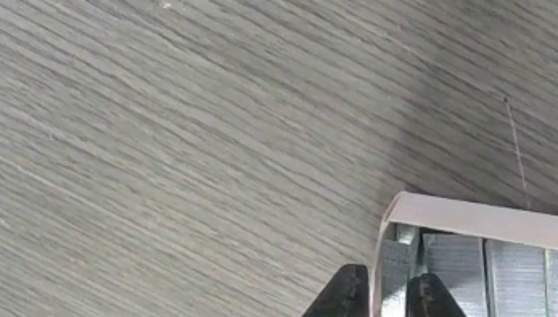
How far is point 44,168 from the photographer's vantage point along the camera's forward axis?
19.3 centimetres

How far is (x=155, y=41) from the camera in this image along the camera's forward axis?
163mm

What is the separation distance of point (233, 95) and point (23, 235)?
0.277ft

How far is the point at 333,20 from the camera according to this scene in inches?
5.71

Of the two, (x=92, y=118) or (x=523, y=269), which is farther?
(x=92, y=118)

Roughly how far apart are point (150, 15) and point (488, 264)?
3.60 inches

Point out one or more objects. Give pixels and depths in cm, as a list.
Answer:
- small open cardboard tray (515, 226): 14.1 cm
- staples (523, 288): 14.3 cm

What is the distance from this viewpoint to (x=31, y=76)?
18.1 cm

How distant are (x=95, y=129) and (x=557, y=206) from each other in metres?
0.112

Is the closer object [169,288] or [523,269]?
[523,269]

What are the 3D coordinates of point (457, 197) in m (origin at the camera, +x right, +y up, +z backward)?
(0.040, -0.009, -0.151)

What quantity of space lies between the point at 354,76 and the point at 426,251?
41 mm

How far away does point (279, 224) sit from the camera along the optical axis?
0.173 meters

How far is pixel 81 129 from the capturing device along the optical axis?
183mm

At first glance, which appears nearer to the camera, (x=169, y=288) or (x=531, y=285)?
(x=531, y=285)

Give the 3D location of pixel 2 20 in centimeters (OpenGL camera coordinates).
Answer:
(-6.3, 3.2, -17.7)

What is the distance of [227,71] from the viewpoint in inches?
6.28

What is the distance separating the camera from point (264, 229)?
17.5cm
